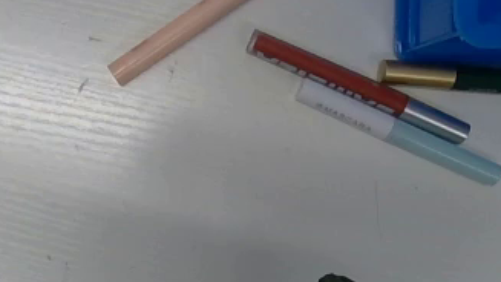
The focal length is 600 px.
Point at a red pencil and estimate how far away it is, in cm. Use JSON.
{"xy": [324, 75], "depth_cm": 32.7}
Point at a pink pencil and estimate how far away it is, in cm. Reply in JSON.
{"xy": [212, 6], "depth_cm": 32.7}
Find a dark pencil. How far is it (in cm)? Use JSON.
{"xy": [500, 80], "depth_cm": 32.8}
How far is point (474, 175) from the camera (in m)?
0.339
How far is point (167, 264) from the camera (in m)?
0.345
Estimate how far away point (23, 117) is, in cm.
33.4
